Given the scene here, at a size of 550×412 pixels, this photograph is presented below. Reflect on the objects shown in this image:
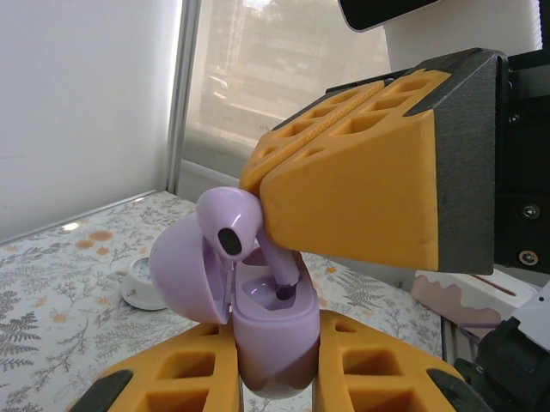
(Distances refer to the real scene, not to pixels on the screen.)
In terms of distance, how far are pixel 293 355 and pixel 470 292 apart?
2.096 feet

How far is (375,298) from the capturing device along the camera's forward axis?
654 millimetres

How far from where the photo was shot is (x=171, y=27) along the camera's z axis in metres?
0.79

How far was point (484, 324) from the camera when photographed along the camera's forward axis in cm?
58.6

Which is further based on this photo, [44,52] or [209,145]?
[209,145]

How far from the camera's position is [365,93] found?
105mm

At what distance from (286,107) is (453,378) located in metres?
0.81

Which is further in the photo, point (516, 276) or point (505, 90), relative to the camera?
point (516, 276)

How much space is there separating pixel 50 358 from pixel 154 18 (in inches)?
27.06

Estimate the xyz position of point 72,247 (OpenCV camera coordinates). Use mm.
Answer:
(-351, 73, 592)

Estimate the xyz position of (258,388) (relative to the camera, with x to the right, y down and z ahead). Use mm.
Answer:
(-3, 42, 77)

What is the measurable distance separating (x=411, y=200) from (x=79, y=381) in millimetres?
439

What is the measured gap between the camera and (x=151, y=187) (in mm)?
934

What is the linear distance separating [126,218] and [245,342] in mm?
718

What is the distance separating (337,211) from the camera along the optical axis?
0.238 feet

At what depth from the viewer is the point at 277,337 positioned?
71 millimetres

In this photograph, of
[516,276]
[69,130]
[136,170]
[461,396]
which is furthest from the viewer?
[136,170]

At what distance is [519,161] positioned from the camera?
0.10 m

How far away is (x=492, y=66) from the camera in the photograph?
0.273 ft

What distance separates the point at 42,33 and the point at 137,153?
0.33 metres

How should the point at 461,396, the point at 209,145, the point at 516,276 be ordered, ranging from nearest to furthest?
the point at 461,396 < the point at 516,276 < the point at 209,145

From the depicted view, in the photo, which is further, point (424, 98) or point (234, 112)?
point (234, 112)

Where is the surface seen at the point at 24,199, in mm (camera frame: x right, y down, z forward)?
(-462, -12, 626)
